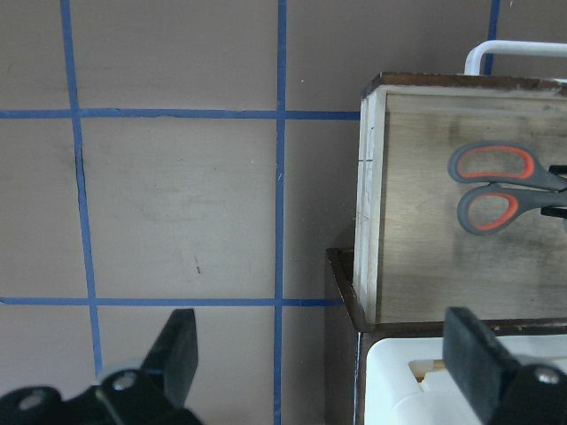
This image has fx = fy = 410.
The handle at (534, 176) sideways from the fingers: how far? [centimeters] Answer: right: 21.0
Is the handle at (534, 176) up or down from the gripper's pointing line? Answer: up
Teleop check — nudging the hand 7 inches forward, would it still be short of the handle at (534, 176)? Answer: Yes.
